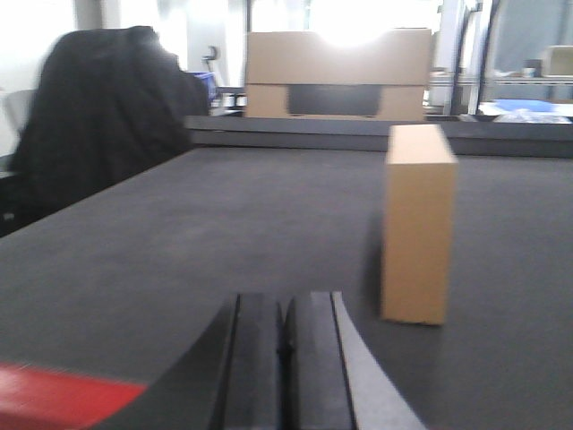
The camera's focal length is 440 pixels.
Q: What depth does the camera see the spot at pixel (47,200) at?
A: 128cm.
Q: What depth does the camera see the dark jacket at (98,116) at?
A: 128cm.
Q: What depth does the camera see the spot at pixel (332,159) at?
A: 104cm.
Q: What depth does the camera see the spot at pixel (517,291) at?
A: 45cm.
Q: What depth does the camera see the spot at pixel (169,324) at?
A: 40cm.
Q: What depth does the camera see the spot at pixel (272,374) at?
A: 8cm.
